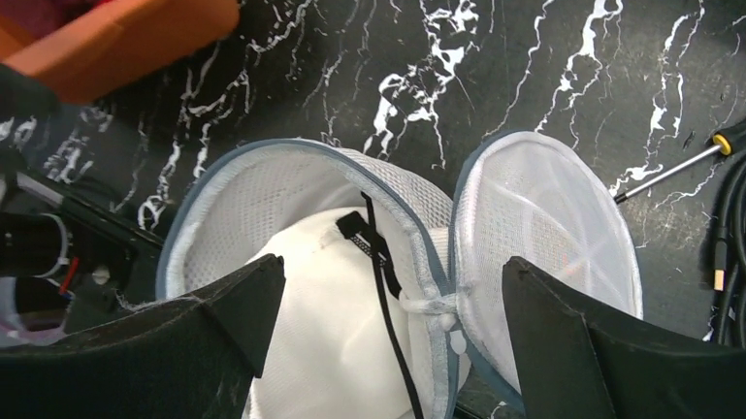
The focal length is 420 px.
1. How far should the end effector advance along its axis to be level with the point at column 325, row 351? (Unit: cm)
2
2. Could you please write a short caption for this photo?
A robot gripper reaches over an open mesh bag on a dark marble-patterned surface.
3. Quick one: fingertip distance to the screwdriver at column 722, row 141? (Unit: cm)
24
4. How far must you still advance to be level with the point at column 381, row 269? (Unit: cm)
7
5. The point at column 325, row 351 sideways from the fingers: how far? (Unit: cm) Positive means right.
-5
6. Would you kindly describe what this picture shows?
Two black gripper fingers are positioned over an open white mesh bag with grey trim that holds white fabric and a black strap or cord, on a black surface with white veining, with a screwdriver and black cables at the right and an orange container at the upper left.
